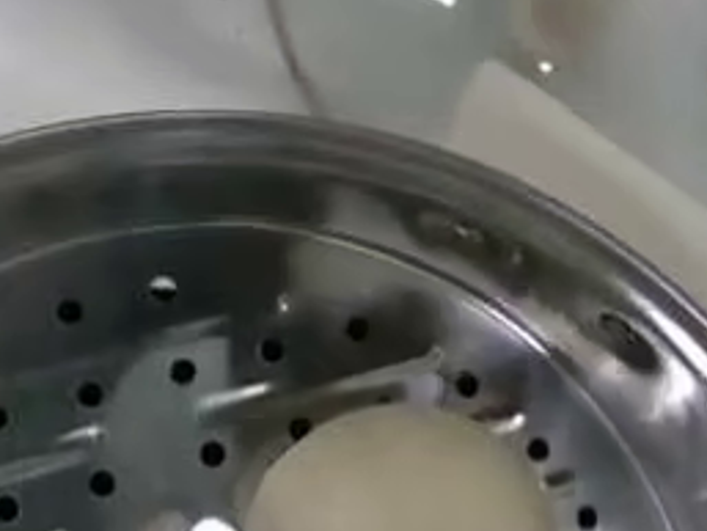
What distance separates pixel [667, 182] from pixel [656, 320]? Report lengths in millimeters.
roughly 207 mm

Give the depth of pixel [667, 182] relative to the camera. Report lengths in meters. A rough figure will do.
The depth is 0.43 m.

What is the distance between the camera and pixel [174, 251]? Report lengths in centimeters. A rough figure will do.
Depth: 26 cm.

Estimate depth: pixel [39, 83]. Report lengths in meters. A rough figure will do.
I'd estimate 0.39 m.

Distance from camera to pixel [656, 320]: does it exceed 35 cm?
No

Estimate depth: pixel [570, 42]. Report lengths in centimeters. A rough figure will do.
41 cm, roughly.

